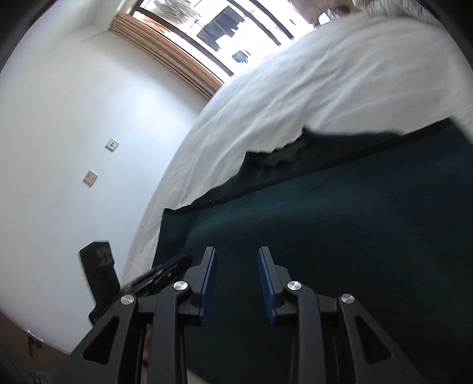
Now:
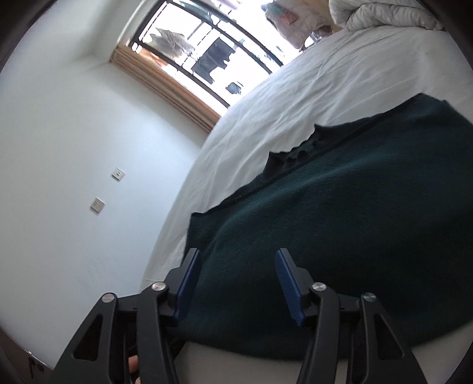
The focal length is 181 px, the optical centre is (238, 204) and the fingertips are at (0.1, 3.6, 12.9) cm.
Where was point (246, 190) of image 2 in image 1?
[217, 194]
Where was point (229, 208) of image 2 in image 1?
[198, 212]
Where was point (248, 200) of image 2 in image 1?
[216, 209]
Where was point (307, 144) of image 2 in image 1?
[291, 149]
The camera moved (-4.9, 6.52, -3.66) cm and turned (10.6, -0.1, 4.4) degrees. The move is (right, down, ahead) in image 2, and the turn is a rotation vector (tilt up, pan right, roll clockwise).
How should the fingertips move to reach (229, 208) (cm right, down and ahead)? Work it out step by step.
Same point in image 1: (198, 212)
Lens distortion: small
Without the rotation = (198, 212) rotated by (-10.6, 0.1, -4.4) degrees = (199, 249)
Parallax in y = 249 - 208 = 41 px
Pixels from centre = 249 - 204 = 45 px
Depth = (focal length · move down - pixels from centre · move ahead) / parallax = (181 · 6.52 - 45 · (-3.66)) / 41 = (1180.12 - (-164.7)) / 41 = 1344.82 / 41 = 32.8 cm
Right of the camera = (x - centre x) · depth / focal length = (229 - 238) · 32.8 / 181 = -1.6 cm
Down from the camera = (y - centre y) · depth / focal length = (208 - 204) · 32.8 / 181 = 0.7 cm
From the fingertips = (right, down, depth) - fingertips = (-1.6, 0.7, 32.8) - (0.1, 3.6, 12.9) = (-1.7, -2.9, 19.9) cm
Between the fingers? no
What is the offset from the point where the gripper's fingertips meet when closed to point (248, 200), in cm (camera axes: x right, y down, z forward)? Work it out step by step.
Same point in image 1: (216, 209)
Lens distortion: small
Without the rotation = (216, 209) rotated by (-10.6, 0.1, -4.4) degrees = (218, 245)
Parallax in y = 245 - 200 = 45 px
Pixels from centre = 245 - 204 = 41 px
Depth = (focal length · move down - pixels from centre · move ahead) / parallax = (181 · 6.52 - 41 · (-3.66)) / 45 = (1180.12 - (-150.06)) / 45 = 1330.18 / 45 = 29.6 cm
Right of the camera = (x - centre x) · depth / focal length = (248 - 238) · 29.6 / 181 = 1.6 cm
Down from the camera = (y - centre y) · depth / focal length = (200 - 204) · 29.6 / 181 = -0.7 cm
From the fingertips = (right, down, depth) - fingertips = (1.6, -0.7, 29.6) - (0.1, 3.6, 12.9) = (1.5, -4.3, 16.7) cm
Between the fingers? no
